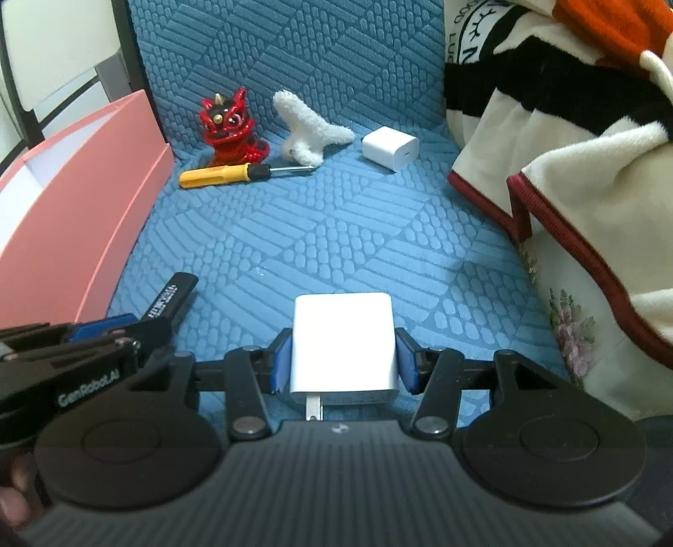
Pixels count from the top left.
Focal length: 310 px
Operator: What's the distance from my viewpoint to the spot at 466,451? Reply in plain English.
Robot: 1.8 inches or so.
Operator: Estimate the distance between the camera and the spot at 168,159. Reply in plain English.
Robot: 13.4 inches.
Operator: Which is closer to the camera if you compare the spot at 324,245 and the spot at 569,351? Reply in plain English.
Robot: The spot at 569,351 is closer to the camera.
Operator: The spot at 354,78 is how far from the camera? Reply in plain English.
Robot: 12.4 inches, roughly.
Operator: What's the camera's distance to the spot at 432,100? Reply in plain English.
Robot: Its depth is about 12.9 inches.
Operator: Depth to the spot at 568,267, please. Reply in plain English.
Robot: 6.2 inches from the camera.
Operator: Straight-line distance, the spot at 324,245 to the spot at 568,267? Reply in plain English.
Robot: 7.1 inches
